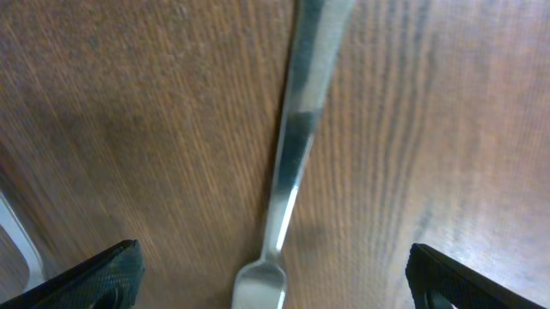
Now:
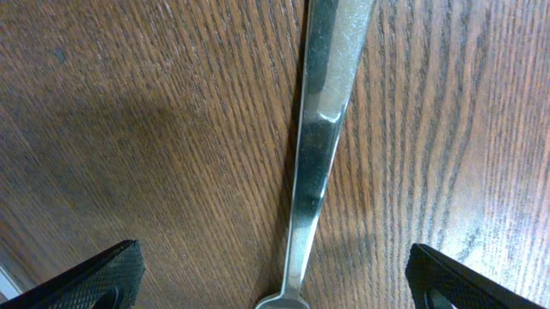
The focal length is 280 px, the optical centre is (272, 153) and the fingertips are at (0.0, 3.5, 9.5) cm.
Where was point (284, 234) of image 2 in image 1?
[266, 207]
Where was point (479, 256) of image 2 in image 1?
[431, 236]
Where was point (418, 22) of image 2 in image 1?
[381, 38]
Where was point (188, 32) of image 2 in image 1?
[199, 31]
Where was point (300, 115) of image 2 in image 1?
[284, 106]
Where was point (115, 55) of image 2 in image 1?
[138, 45]
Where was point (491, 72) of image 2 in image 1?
[438, 81]
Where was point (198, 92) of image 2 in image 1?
[203, 80]
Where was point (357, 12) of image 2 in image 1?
[334, 26]
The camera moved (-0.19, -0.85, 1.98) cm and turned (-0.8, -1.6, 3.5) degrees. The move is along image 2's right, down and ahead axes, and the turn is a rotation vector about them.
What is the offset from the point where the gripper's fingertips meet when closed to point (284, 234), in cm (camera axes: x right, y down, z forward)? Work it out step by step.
In image 1: (266, 207)
Lens distortion: small
With the camera's turn undone = (266, 207) rotated by (0.8, 1.6, -3.5) degrees = (277, 203)
Parallax in y = 203 − 234 = -31 px
Pixels from centre = 203 − 153 = 50 px
Depth = (focal length × move down − pixels from centre × move ahead) ÷ parallax = (280 × (-0.85) − 50 × 1.98) ÷ (-31) = (-238 − 99) ÷ (-31) = -337 ÷ (-31) = 10.9 cm
Right of the camera = (x − centre x) × depth ÷ focal length = (284 − 272) × 10.9 ÷ 280 = 0.5 cm
Down from the camera = (y − centre y) × depth ÷ focal length = (234 − 153) × 10.9 ÷ 280 = 3.2 cm
From the fingertips = (right, down, depth) − fingertips = (0.5, 3.2, 10.9) − (0.0, 3.5, 9.5) = (0.5, -0.3, 1.4) cm
Between the fingers? maybe
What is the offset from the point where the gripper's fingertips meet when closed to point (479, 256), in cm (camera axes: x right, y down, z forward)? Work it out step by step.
In image 1: (431, 236)
Lens distortion: small
With the camera's turn undone = (431, 236) rotated by (0.8, 1.6, -3.5) degrees = (446, 223)
Parallax in x = 446 − 479 = -33 px
Pixels from centre = 446 − 272 = 174 px
Depth = (focal length × move right − pixels from centre × move ahead) ÷ parallax = (280 × (-0.19) − 174 × 1.98) ÷ (-33) = (-53.2 − 344.52) ÷ (-33) = -397.72 ÷ (-33) = 12.1 cm
Right of the camera ≈ 9.1 cm
Down from the camera ≈ 4.5 cm
From the fingertips = (right, down, depth) − fingertips = (9.1, 4.5, 12.1) − (0.0, 3.5, 9.5) = (9.1, 1.0, 2.6) cm
Between the fingers? no
